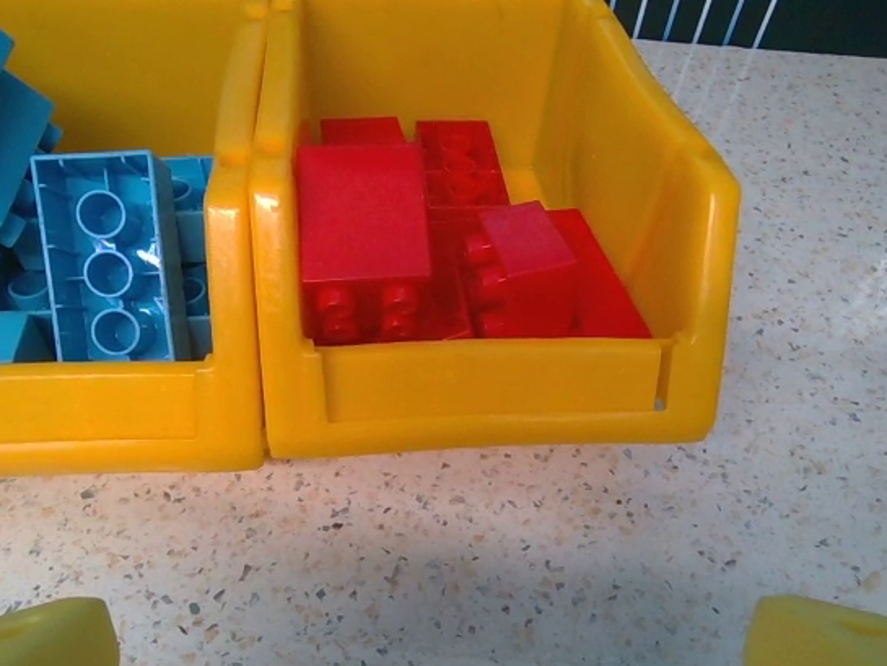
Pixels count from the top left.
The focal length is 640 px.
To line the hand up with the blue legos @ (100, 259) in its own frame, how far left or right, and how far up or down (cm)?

9.2 centimetres left; 2.7 centimetres up

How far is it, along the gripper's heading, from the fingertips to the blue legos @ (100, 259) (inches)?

4.3 inches

